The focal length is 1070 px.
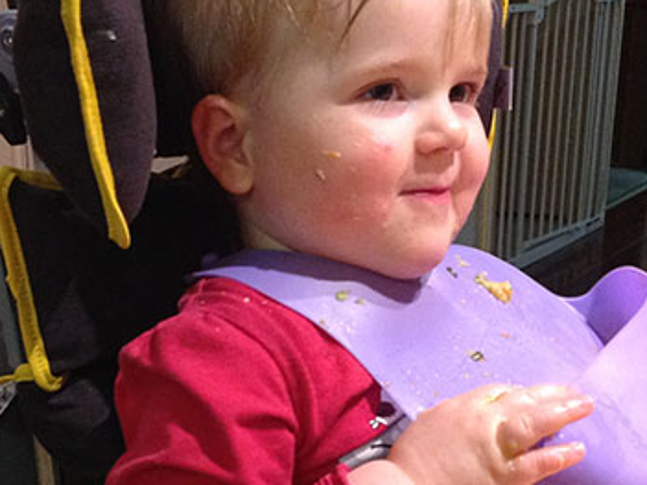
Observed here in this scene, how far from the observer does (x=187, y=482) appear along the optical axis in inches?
23.7

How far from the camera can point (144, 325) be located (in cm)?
74

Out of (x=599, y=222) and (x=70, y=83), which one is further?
(x=599, y=222)

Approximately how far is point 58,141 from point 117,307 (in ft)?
0.49

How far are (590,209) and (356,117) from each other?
3699mm

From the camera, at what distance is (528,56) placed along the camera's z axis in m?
3.56

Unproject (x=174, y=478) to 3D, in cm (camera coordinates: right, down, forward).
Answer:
(-8, 13, 60)

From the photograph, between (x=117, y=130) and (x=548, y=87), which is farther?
(x=548, y=87)

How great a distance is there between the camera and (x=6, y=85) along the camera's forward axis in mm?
710

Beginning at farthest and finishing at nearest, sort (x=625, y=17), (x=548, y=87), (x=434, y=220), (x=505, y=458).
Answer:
1. (x=625, y=17)
2. (x=548, y=87)
3. (x=434, y=220)
4. (x=505, y=458)

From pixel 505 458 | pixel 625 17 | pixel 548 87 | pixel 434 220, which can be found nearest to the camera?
pixel 505 458

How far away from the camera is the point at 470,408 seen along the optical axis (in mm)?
589

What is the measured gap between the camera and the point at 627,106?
4988mm

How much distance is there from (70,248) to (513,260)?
3.08m

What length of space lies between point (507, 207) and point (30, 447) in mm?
3040

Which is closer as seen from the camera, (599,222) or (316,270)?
(316,270)

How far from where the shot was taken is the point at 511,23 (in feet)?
11.0

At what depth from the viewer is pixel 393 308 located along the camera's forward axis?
70cm

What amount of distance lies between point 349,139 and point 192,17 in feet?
0.45

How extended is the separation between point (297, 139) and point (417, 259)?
4.4 inches

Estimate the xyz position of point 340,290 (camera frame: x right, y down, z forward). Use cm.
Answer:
(1, 3, 68)

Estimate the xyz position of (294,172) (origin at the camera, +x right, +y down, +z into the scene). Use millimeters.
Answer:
(-18, -44, 668)

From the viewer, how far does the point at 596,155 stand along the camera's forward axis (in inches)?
163
